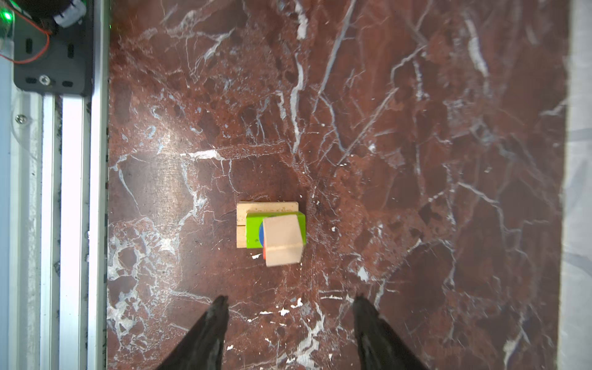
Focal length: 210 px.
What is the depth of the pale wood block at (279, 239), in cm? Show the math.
True span ≈ 2.9 cm
Opposite edges: (264, 242), (302, 237)
Span in the image = √((302 − 264)² + (242 − 237)²) = 38 px
Distance = focal length × true span / span in the image = 210 × 2.9 / 38 = 16.0 cm
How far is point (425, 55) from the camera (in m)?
0.315
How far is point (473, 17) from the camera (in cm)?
32.7
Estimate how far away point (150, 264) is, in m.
0.263
